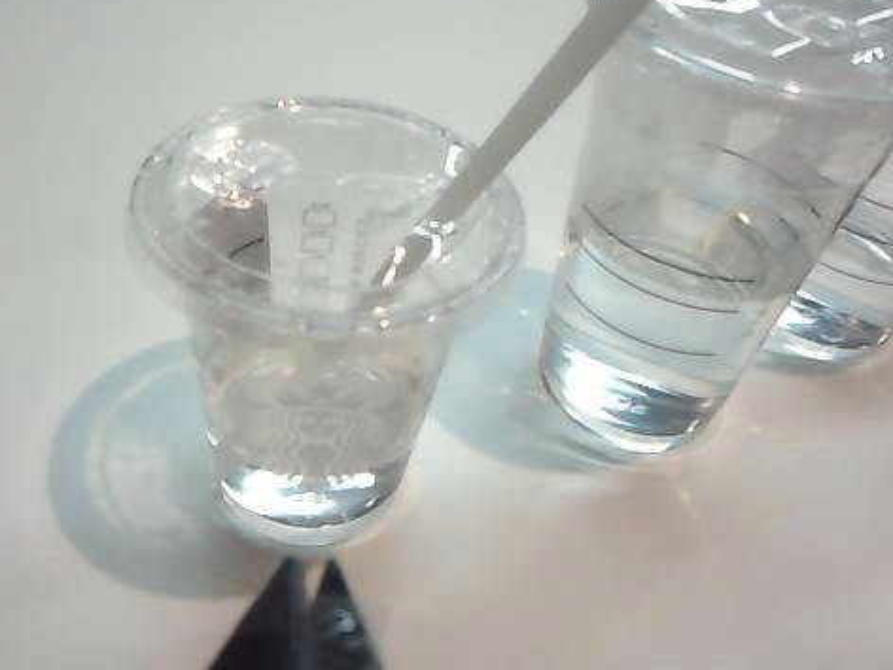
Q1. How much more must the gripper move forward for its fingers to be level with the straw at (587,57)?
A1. Approximately 11.0 centimetres

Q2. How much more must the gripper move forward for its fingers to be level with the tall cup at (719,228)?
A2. Approximately 13.8 centimetres

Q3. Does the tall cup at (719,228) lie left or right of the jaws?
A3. Right

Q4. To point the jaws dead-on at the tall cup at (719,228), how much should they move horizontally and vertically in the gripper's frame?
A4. Right: 9.4 centimetres, then down: 2.7 centimetres

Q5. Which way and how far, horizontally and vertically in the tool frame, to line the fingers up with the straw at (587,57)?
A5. Right: 4.8 centimetres, then up: 2.8 centimetres

